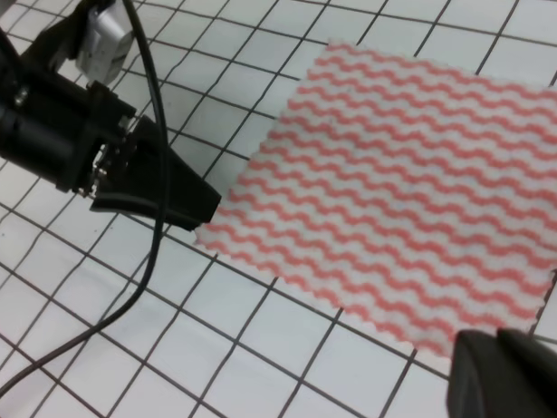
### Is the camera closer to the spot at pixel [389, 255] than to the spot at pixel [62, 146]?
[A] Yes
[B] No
[B] No

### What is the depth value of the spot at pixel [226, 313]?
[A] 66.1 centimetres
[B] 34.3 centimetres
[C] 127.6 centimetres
[B] 34.3 centimetres

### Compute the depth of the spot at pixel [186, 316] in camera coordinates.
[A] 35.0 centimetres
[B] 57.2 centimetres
[A] 35.0 centimetres

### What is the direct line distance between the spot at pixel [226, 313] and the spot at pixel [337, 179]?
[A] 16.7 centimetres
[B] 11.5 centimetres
[B] 11.5 centimetres

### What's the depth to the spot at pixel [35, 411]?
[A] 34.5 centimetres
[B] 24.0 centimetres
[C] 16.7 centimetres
[A] 34.5 centimetres

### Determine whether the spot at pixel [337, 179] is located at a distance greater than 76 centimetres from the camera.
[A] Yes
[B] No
[B] No

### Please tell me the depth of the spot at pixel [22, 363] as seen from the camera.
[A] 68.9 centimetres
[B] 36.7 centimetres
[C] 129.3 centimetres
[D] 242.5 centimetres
[B] 36.7 centimetres

